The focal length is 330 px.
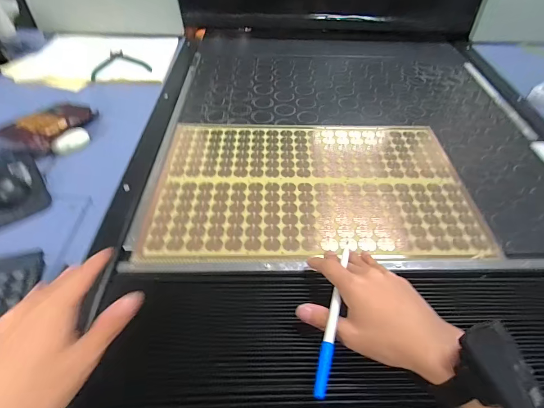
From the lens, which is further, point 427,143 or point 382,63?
point 382,63

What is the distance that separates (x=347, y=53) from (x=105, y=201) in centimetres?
68.8

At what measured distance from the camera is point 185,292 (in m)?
0.38

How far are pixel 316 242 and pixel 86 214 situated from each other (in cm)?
32.7

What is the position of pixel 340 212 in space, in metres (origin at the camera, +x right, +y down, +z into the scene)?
(0.101, 0.012, 0.478)

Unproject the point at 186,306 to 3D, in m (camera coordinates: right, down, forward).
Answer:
(-0.097, 0.117, 0.375)

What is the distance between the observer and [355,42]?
922 mm

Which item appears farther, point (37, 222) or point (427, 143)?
point (427, 143)

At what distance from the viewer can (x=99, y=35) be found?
2.894 feet

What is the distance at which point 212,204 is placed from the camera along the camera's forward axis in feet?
1.60

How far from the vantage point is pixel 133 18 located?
2.968 ft

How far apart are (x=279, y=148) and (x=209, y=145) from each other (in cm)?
12.2

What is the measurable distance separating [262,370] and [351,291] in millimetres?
130

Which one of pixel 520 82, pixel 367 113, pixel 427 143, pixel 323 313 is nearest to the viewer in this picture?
pixel 323 313

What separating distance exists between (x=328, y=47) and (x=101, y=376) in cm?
86.7

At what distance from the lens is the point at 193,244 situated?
0.44 m

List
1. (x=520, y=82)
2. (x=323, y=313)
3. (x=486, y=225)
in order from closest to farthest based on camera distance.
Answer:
(x=323, y=313)
(x=486, y=225)
(x=520, y=82)

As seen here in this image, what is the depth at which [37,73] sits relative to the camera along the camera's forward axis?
0.74 metres

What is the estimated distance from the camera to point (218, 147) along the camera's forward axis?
0.58 meters

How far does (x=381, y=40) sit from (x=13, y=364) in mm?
1030

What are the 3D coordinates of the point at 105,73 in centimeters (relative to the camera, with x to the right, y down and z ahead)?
(-36.2, -28.4, 73.6)

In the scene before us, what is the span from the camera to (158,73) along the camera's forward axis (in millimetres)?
750

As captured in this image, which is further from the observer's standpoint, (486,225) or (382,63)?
(382,63)
